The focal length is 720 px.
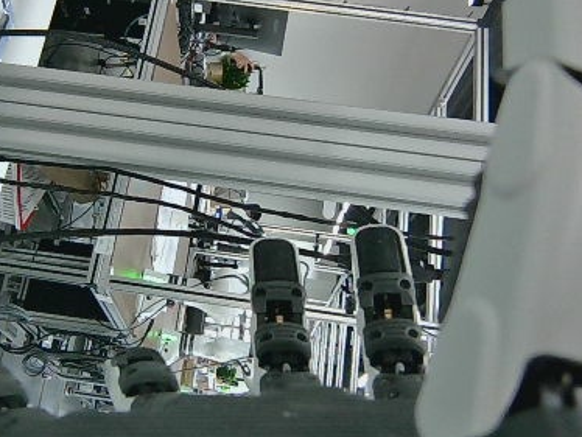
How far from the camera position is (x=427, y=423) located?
9.0 centimetres

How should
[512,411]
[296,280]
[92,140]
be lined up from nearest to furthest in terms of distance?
[512,411] < [296,280] < [92,140]

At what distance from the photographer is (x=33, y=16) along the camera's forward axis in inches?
47.94

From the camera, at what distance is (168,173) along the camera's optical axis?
18.48 inches

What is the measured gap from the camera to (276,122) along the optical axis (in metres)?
0.474

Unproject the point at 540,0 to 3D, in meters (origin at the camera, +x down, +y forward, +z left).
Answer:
(-0.028, 0.096, -0.032)

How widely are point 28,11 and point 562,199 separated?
4.089 feet

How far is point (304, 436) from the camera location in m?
0.095

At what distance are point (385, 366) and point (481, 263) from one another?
0.542 ft

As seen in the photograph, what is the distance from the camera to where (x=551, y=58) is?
0.091 meters

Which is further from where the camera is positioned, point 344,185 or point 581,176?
point 344,185

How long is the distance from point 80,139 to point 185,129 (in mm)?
70

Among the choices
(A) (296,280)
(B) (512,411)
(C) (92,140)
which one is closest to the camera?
(B) (512,411)

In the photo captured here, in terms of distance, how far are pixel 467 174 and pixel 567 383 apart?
1.344 feet

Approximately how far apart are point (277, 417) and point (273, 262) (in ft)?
0.572

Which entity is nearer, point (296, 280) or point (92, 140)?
point (296, 280)

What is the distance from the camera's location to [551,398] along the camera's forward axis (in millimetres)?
81

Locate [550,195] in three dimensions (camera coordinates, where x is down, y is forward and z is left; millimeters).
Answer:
(-3, 86, -29)

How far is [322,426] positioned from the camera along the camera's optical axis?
0.322 feet

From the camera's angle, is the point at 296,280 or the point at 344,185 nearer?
the point at 296,280

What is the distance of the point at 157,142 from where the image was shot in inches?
18.38

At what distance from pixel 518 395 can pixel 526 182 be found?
2.5 centimetres

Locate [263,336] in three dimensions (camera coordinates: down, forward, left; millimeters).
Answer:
(41, 254, 10)
